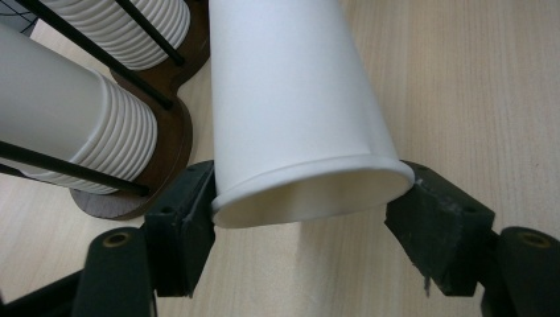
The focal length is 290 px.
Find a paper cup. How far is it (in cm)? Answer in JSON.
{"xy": [309, 165], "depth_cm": 6.0}
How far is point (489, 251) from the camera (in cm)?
6.5
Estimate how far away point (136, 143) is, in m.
0.18
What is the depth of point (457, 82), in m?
0.16
